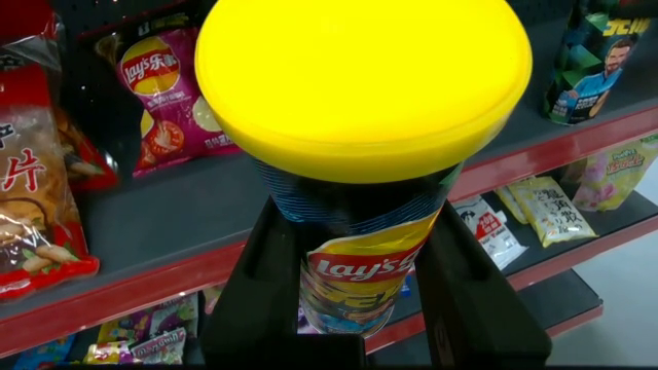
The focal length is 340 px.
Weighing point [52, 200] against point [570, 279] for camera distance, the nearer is point [52, 200].
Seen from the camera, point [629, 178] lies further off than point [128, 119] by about 0.252 m.
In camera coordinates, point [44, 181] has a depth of 0.366 m.
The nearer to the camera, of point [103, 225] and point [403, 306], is point [103, 225].
